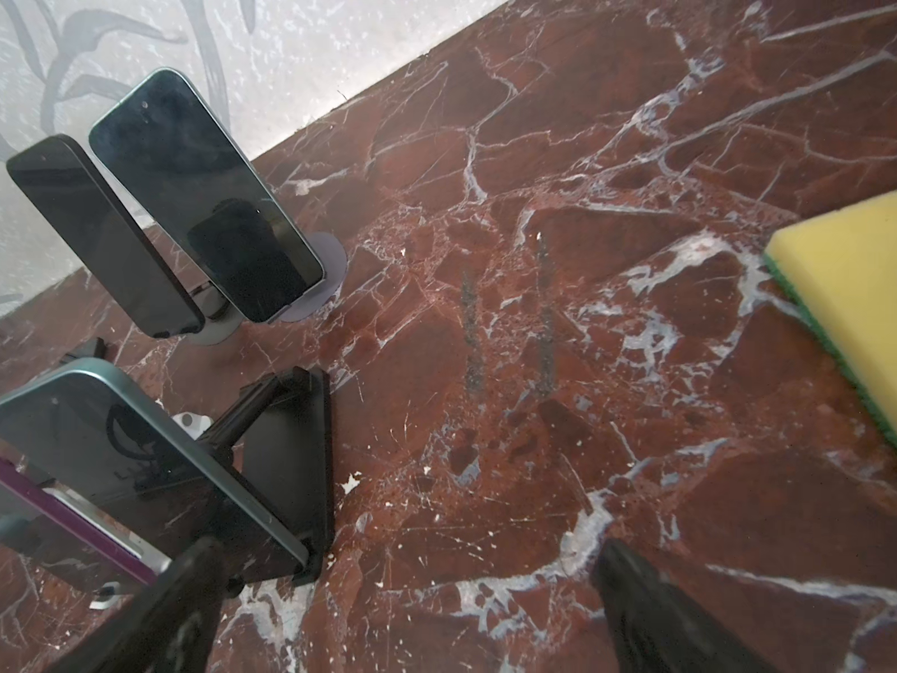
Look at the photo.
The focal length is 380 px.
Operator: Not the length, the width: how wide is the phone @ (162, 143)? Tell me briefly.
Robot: To grasp the phone @ (162, 143), the gripper must open about 7.0 centimetres.
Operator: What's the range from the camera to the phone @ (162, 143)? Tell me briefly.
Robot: Relative to the camera, the phone @ (162, 143) sits at a depth of 22.8 centimetres.
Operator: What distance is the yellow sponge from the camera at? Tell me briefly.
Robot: The yellow sponge has a depth from the camera of 15.9 centimetres.
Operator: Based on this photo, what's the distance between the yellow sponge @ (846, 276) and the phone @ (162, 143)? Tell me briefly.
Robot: The actual distance between the yellow sponge @ (846, 276) and the phone @ (162, 143) is close to 34.9 centimetres.
